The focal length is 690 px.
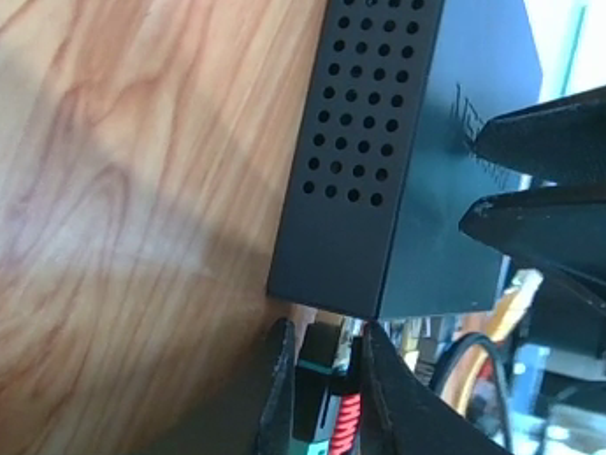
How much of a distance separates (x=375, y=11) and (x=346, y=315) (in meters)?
0.062

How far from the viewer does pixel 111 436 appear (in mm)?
106

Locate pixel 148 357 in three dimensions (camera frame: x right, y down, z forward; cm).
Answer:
(-2.5, 2.1, 11.1)

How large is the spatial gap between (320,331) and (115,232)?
0.199 feet

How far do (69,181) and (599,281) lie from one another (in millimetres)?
132

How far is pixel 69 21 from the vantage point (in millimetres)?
83

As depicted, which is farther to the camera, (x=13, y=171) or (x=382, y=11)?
(x=382, y=11)

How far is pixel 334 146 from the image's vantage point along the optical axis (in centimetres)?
14.0

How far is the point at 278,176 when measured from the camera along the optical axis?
0.140m

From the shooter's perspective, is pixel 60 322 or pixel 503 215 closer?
pixel 60 322

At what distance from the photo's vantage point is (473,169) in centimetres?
19.0

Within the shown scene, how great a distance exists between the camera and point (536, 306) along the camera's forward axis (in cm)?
46.2

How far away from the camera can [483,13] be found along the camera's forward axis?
16.4 centimetres

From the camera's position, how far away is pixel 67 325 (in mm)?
93

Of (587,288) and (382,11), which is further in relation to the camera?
(587,288)

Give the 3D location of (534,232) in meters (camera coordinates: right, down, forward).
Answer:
(0.055, 0.001, 0.161)

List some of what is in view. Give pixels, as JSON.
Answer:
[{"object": "teal band", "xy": [311, 452]}]

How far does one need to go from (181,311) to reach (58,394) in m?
0.028
